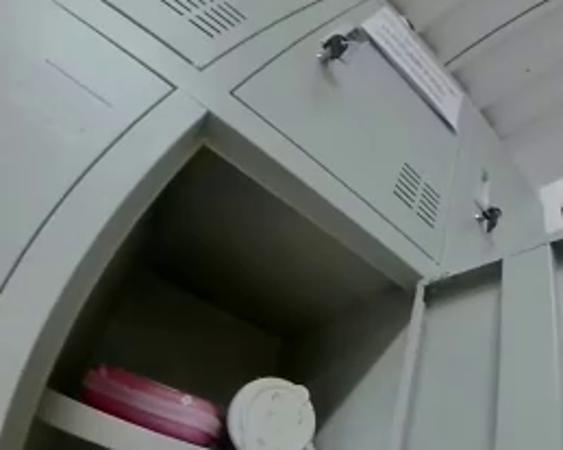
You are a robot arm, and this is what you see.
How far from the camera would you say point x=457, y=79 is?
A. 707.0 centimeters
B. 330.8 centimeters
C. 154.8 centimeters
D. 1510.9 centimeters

C

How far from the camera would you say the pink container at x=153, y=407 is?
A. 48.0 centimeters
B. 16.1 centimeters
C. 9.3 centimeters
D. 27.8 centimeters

D

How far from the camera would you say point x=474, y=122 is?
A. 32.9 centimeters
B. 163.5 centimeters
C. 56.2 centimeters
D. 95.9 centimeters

C

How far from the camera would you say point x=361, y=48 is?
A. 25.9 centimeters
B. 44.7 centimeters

B

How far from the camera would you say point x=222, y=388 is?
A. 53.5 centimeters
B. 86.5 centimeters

A

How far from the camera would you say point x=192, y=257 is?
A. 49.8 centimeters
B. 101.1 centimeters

A

